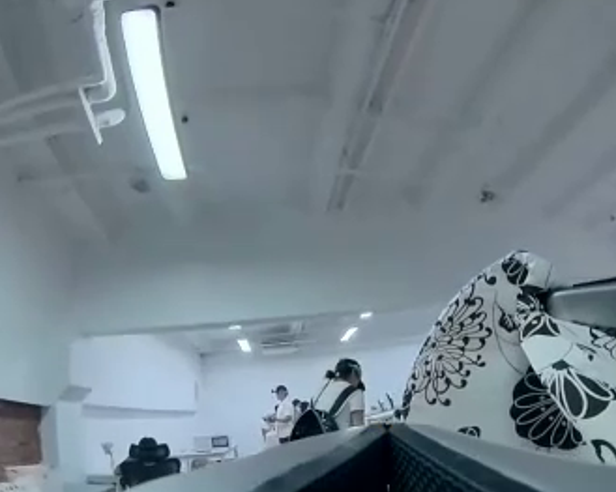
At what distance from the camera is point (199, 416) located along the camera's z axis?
17.413 ft

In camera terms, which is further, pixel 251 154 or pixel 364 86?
pixel 251 154

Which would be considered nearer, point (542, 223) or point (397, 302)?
point (397, 302)

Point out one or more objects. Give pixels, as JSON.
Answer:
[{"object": "cushion", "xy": [566, 382]}]

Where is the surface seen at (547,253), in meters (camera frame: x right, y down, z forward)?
(3.965, 0.007, 3.666)

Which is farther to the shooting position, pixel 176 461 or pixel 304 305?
pixel 304 305

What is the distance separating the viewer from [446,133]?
8.765 ft

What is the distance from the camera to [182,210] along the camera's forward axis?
3.178m

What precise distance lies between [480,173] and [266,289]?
290.3 centimetres

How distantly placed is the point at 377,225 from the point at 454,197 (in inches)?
46.36

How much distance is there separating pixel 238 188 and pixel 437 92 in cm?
215.5

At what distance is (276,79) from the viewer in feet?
6.854

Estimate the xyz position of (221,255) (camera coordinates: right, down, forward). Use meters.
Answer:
(-0.903, 0.087, 3.018)

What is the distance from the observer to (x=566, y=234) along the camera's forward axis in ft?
12.680

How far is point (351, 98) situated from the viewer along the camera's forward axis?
2250 millimetres

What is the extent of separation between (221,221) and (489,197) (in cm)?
286.1

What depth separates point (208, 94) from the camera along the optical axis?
2126 mm

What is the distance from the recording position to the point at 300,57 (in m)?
1.948
